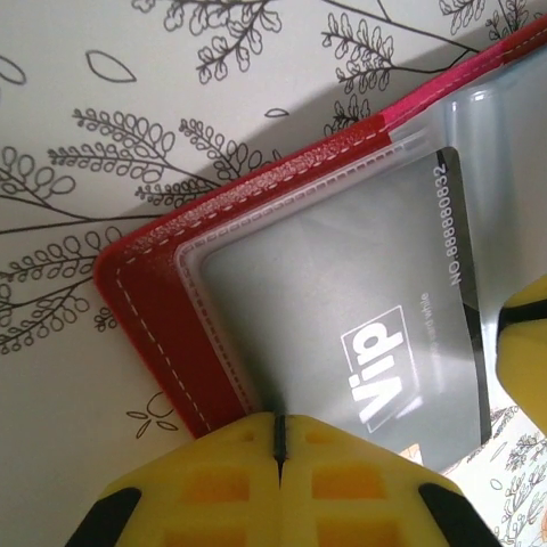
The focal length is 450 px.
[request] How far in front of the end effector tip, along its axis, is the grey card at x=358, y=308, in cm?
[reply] Roughly 1.2 centimetres.
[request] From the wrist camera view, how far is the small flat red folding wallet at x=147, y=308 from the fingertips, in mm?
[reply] It measures 42 millimetres.
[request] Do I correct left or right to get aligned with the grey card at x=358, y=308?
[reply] Right!
